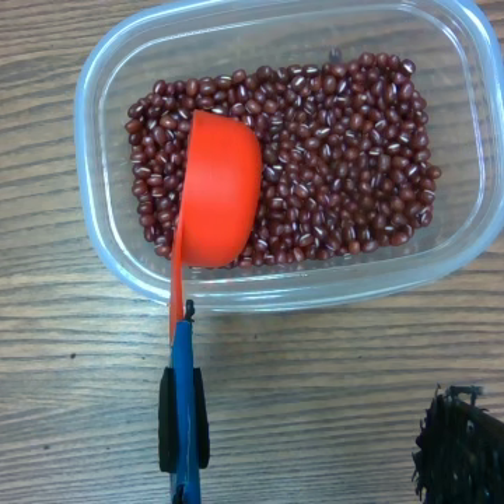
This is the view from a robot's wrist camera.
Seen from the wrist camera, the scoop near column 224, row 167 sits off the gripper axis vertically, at 0.030 meters up.
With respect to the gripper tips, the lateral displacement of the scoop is 0.006 meters to the right.
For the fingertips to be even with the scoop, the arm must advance 0.089 meters.
